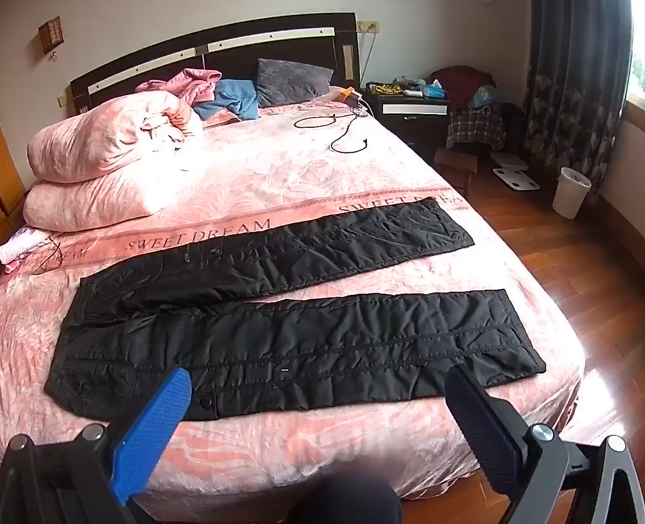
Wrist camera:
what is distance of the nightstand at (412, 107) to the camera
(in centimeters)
That's 173.6 cm.
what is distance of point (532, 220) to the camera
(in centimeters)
That's 154.1 cm.
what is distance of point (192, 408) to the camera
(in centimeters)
That's 40.5 cm.
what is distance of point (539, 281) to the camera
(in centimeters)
That's 118.7 cm.
